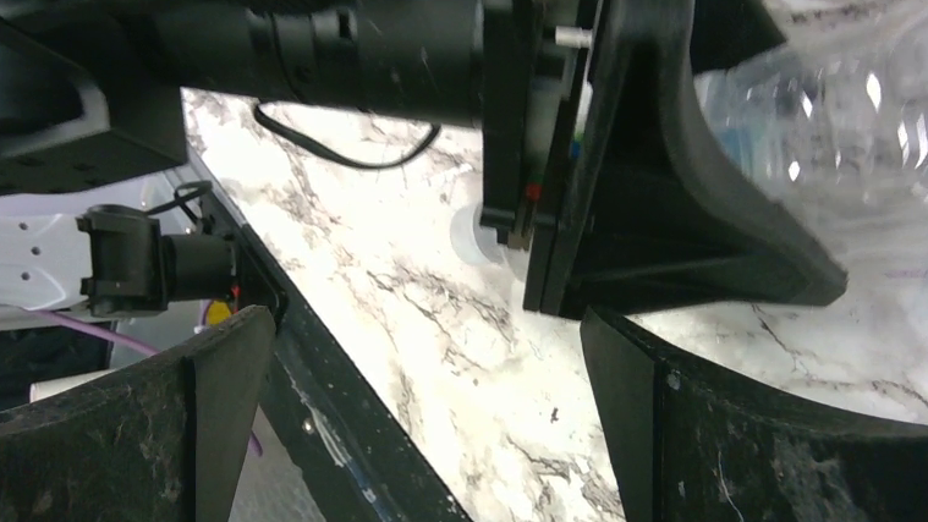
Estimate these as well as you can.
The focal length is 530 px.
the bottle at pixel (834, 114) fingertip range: 16cm.
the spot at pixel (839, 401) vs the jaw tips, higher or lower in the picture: Lower.
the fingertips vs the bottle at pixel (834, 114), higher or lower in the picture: Lower.
